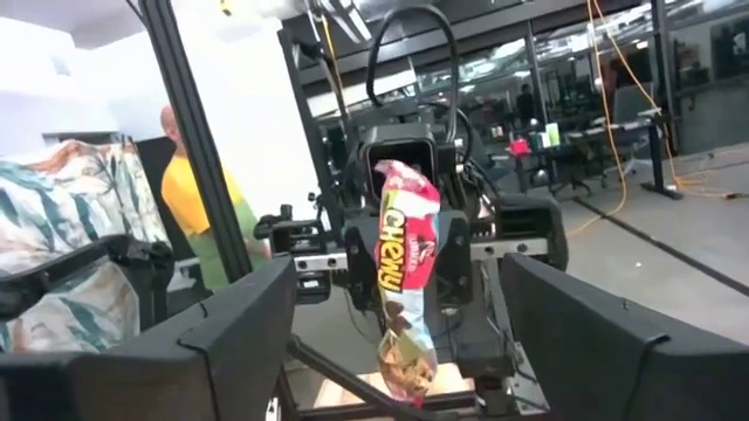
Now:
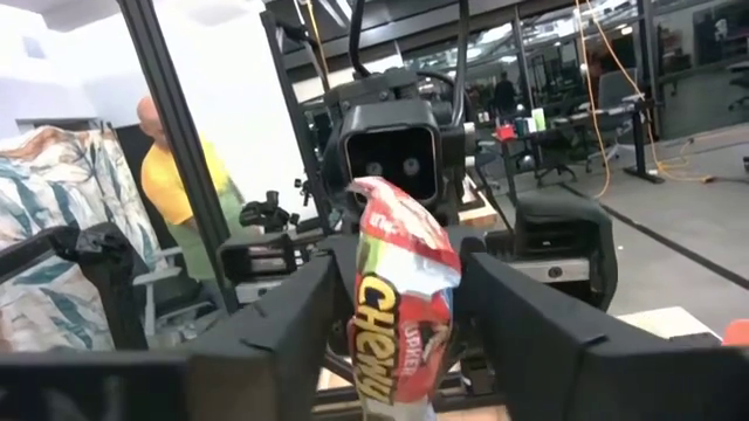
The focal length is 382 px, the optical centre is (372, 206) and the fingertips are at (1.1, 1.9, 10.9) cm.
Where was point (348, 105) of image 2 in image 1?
[364, 128]
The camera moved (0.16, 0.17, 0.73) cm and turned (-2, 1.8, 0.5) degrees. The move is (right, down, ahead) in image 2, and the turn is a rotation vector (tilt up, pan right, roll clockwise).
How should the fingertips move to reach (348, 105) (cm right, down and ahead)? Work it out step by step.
Same point in image 1: (364, 128)
Lens distortion: small
With the camera's turn undone = (364, 128) rotated by (2, -1.8, -0.5) degrees = (351, 114)
Disparity in y = 114 − 105 = 9 px, too small to triangulate
Estimated depth ≈ 23.6 cm
Right of the camera = (x − centre x) × depth ÷ focal length = (348 − 372) × 23.6 ÷ 382 = -1.5 cm
Down from the camera = (y − centre y) × depth ÷ focal length = (105 − 206) × 23.6 ÷ 382 = -6.2 cm
Offset = (right, down, depth) − fingertips = (-1.5, -6.2, 23.6) − (1.1, 1.9, 10.9) = (-2.6, -8.1, 12.7) cm
Between the fingers? no
